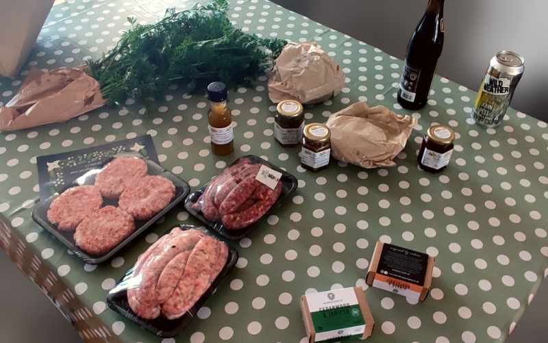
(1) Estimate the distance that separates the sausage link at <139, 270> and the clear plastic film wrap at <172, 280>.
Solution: 2.4 in or so.
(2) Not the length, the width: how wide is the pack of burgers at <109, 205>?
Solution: Best guess: 6.1 in.
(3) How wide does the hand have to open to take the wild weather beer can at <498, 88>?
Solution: 2.4 in
